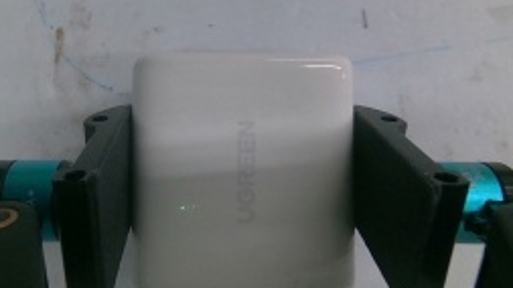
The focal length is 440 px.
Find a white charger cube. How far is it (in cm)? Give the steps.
Pixel: (244, 116)
Opposite edges: (134, 174), (349, 174)
Size in pixels = 349 − 134 = 215 px
Actual size ≈ 4.5 cm
Distance from the camera = focal length × actual size ÷ size in pixels = 440 × 4.5 ÷ 215 = 9.2 cm
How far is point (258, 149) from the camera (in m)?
0.092
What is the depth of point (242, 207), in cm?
9.2
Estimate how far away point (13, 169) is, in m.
0.085
